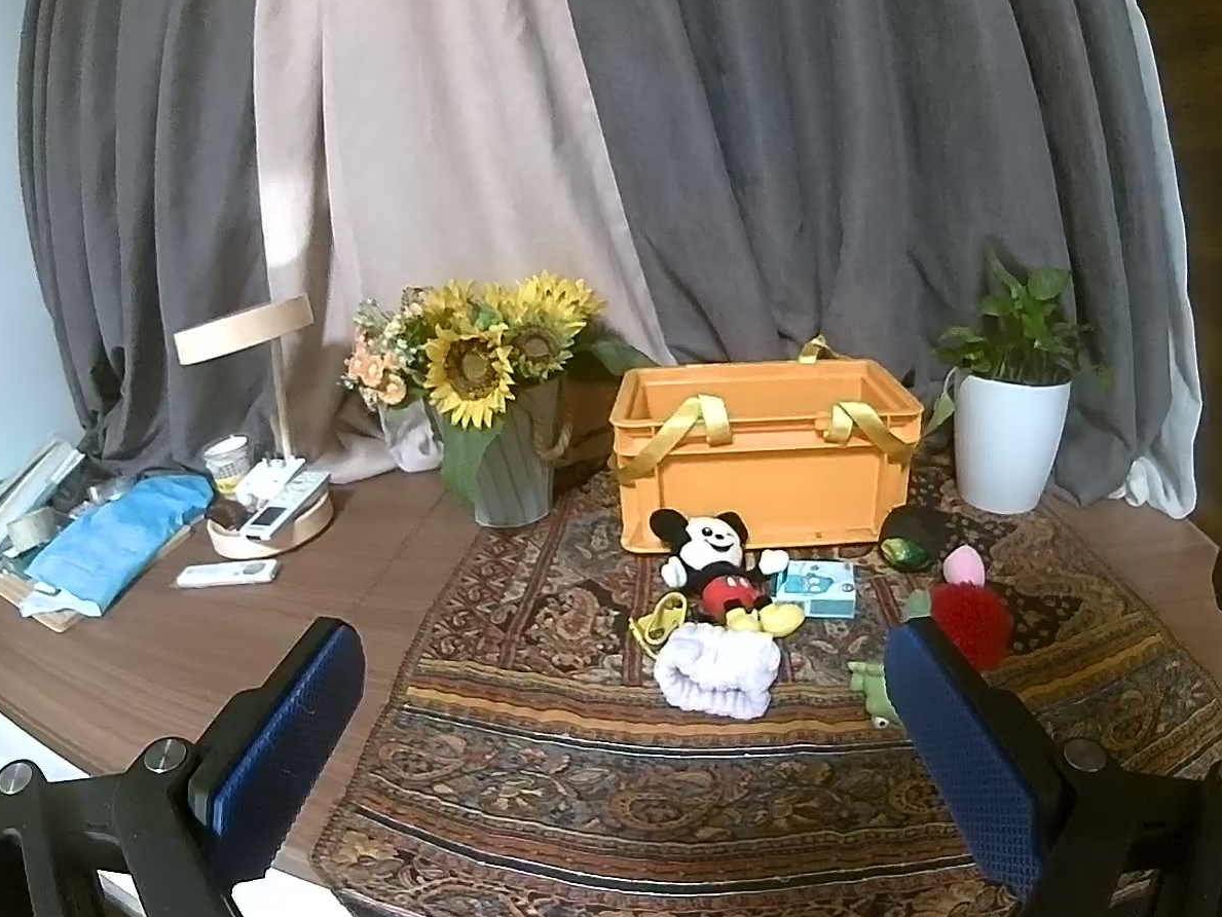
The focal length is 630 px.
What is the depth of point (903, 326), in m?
0.707
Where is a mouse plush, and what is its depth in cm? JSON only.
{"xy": [725, 566], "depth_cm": 52.6}
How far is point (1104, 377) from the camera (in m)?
0.498
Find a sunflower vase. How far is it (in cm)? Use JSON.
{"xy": [493, 402], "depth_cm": 56.8}
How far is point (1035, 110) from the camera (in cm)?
52.0
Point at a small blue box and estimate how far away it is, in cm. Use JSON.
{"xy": [822, 589], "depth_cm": 49.6}
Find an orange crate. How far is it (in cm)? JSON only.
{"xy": [766, 464], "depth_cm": 57.8}
